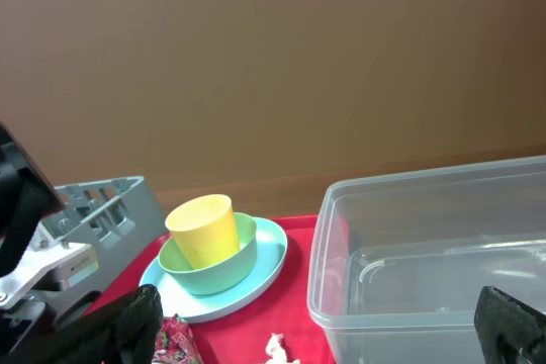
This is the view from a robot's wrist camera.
width across the yellow cup: 6.4 cm
Distance (the red tray seen at (233, 337), the yellow cup seen at (201, 223)): 11.8 cm
depth to the yellow cup: 35.0 cm
